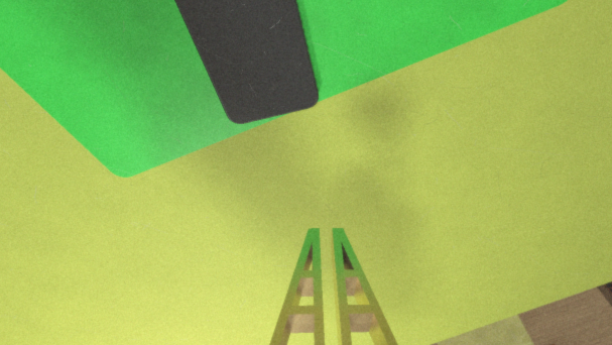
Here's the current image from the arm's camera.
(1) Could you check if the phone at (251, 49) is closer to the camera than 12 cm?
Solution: no
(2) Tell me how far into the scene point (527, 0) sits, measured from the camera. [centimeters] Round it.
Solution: approximately 25 cm
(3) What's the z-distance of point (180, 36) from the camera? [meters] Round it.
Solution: approximately 0.25 m
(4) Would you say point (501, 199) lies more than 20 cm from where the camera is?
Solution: yes
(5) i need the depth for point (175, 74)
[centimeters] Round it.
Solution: approximately 27 cm
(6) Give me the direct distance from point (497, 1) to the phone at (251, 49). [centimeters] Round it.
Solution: approximately 18 cm
